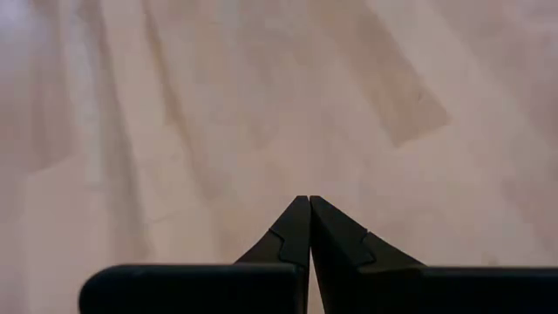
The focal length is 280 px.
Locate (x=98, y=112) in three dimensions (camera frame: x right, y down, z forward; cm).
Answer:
(-15.6, -3.9, 24.0)

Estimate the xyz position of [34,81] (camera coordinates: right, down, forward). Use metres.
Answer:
(-0.228, -0.071, 0.259)

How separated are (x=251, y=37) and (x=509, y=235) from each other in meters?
0.24

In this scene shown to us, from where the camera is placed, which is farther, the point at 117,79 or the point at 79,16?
the point at 79,16

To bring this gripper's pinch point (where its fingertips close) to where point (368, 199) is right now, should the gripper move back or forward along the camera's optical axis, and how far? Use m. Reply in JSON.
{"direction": "forward", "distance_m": 0.082}

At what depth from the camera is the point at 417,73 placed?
0.22m

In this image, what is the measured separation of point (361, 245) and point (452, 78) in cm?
20.2

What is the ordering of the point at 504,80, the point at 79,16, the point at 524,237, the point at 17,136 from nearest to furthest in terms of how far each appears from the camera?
the point at 524,237 < the point at 504,80 < the point at 17,136 < the point at 79,16

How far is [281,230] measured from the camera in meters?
0.07

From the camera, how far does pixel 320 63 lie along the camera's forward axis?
0.762ft

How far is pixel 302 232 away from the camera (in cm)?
7.4

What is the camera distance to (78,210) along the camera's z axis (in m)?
0.21

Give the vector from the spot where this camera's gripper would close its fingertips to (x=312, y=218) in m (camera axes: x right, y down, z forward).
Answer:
(-0.001, 0.000, -0.023)

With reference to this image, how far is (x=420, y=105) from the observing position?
210 millimetres

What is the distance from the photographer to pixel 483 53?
219mm

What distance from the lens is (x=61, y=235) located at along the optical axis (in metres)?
0.21

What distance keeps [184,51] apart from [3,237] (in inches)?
7.90

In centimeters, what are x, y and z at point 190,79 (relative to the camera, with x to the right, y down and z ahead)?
(-7.7, -6.7, 24.1)

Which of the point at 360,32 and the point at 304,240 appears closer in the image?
the point at 304,240

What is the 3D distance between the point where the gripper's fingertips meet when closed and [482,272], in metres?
0.08

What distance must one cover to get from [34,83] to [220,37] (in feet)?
0.58

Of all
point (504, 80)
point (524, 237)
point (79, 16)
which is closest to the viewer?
point (524, 237)

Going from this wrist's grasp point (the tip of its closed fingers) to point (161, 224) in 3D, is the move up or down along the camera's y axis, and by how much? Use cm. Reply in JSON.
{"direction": "down", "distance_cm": 2.9}

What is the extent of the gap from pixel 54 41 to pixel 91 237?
0.20 meters

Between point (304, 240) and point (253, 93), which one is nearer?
point (304, 240)

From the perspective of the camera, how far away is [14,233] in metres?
0.21

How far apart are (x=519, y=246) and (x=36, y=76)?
1.326 feet
